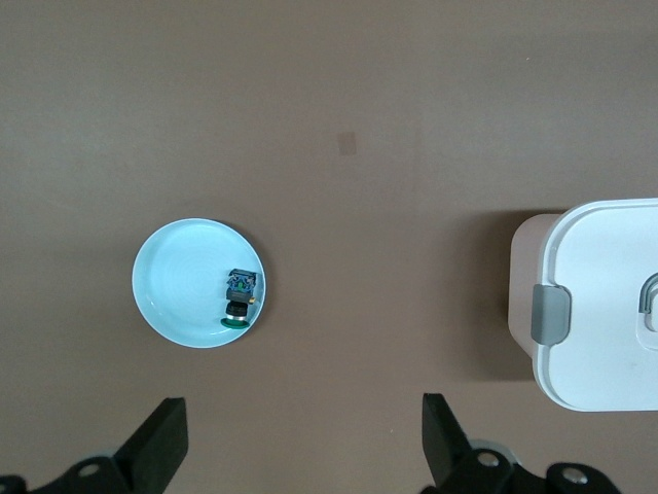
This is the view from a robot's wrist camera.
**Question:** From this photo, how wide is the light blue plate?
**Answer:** Approximately 18.4 cm.

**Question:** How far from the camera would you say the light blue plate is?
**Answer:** Approximately 56.7 cm.

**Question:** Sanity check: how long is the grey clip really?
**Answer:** Approximately 6.6 cm.

